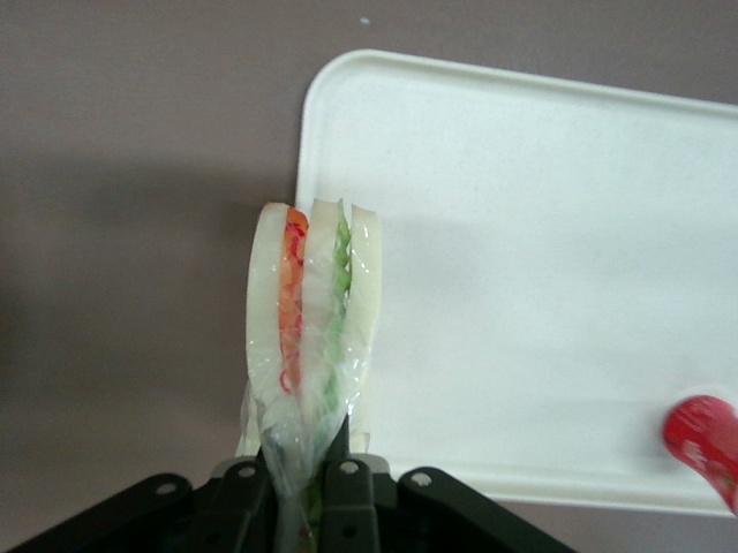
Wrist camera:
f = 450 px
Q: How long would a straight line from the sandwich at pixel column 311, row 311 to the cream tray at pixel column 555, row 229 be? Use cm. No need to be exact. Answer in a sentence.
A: A straight line from the sandwich at pixel column 311, row 311 to the cream tray at pixel column 555, row 229 would be 18 centimeters long.
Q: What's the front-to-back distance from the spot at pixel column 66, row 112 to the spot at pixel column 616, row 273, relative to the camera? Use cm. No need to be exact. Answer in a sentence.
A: The front-to-back separation from the spot at pixel column 66, row 112 back to the spot at pixel column 616, row 273 is 4 centimeters.
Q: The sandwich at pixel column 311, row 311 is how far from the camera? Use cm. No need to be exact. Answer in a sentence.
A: The range from the camera to the sandwich at pixel column 311, row 311 is 15 centimeters.
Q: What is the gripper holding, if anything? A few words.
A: A wrapped sandwich
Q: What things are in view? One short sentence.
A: A wrapped sandwich, a white tray, a red object and a black gripper are on or above a grey-brown surface.
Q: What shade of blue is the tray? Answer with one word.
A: White
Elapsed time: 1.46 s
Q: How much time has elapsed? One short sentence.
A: The elapsed time is 1.46 s.
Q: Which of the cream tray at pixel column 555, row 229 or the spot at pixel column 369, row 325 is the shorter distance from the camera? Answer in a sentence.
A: For the cream tray at pixel column 555, row 229 versus the spot at pixel column 369, row 325, closer to the camera is the spot at pixel column 369, row 325.
